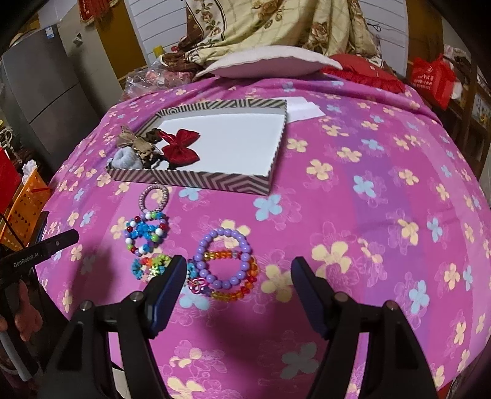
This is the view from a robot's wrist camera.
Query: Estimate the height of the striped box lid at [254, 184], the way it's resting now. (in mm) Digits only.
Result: 32
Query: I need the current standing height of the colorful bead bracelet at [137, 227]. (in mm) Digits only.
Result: 16
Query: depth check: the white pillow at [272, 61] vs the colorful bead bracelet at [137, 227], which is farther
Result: white pillow
